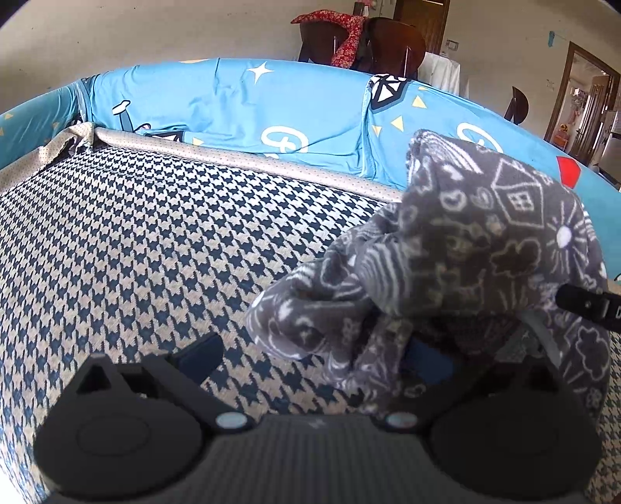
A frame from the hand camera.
Say how much deeper the point at [375, 105] sits than the point at [520, 181]. [mm] Leave out the unit. 238
How far back from the lens is the point at [295, 256], in mm? Leave out the unit. 287
What's the z-distance of the point at [500, 312] from the camera, in mm? Leave out the unit. 122
Find out if the point at [111, 112] is farther than 1000 mm from the camera
Return a boolean. False
